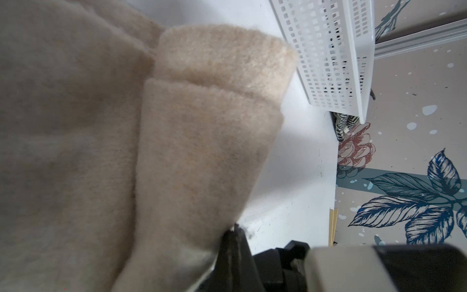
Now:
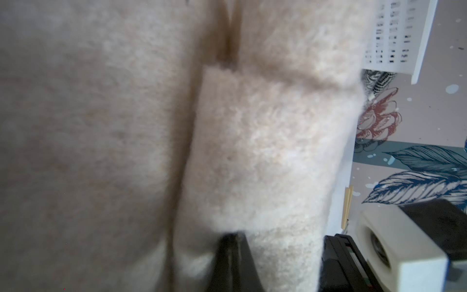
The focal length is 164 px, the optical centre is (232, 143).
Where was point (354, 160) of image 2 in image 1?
[339, 185]
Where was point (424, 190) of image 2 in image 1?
[400, 213]
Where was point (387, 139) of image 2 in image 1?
[365, 166]
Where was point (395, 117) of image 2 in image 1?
[370, 148]
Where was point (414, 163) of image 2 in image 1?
[389, 188]
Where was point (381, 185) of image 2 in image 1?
[364, 209]
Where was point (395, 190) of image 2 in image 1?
[376, 213]
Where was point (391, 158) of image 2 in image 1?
[370, 184]
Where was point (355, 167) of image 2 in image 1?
[340, 191]
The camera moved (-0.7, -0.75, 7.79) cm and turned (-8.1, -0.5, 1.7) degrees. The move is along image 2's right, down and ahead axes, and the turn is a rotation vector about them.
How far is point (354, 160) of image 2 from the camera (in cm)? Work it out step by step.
Match in image 1: (339, 185)
Lens distortion: small
Without the rotation = (339, 185) rotated by (8.1, 0.5, -1.7) degrees = (339, 158)
Disparity in x = 339 - 354 = -15 px
Pixels from centre = 339 - 232 = 107 px
Depth = (focal length × move right - pixels from centre × move ahead) / disparity = (164 × (-0.7) - 107 × 7.79) / (-15) = (-114.8 - 833.53) / (-15) = -948.33 / (-15) = 63.2 cm
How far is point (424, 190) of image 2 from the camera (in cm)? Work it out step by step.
Match in image 1: (400, 213)
Lens distortion: small
Without the rotation = (400, 213) rotated by (8.1, 0.5, -1.7) degrees = (397, 183)
Disparity in x = 397 - 424 = -27 px
Pixels from centre = 397 - 232 = 165 px
Depth = (focal length × move right - pixels from centre × move ahead) / disparity = (164 × (-0.7) - 165 × 7.79) / (-27) = (-114.8 - 1285.35) / (-27) = -1400.15 / (-27) = 51.9 cm
